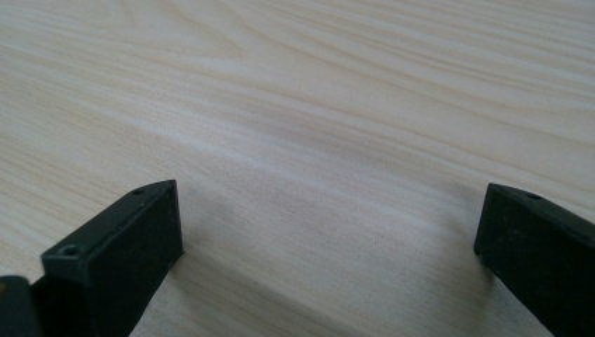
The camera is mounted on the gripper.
Operator: Tell me whether the point at <536, 218> is closer to the camera than the point at <24, 97>.
Robot: Yes.
Operator: Tell me whether the point at <503, 134> is closer to the camera than the point at <208, 291>.
Robot: No.
Operator: Tell me whether the point at <163, 298> is closer to the camera than the point at <331, 110>.
Robot: Yes.
Operator: Depth to the point at <58, 193>, please.
Robot: 10.7 centimetres.
Operator: How far off is the point at <503, 134> from the point at <331, 110>?
Robot: 6.7 centimetres.
Operator: How much is the distance from the point at <58, 193> to the point at <163, 298>?
Robot: 5.6 centimetres.
